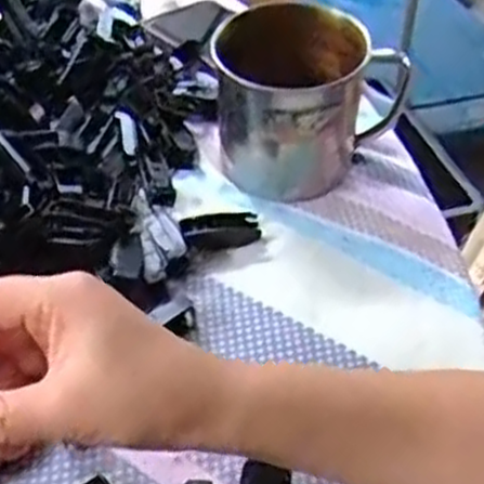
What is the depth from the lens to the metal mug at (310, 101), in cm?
49.6
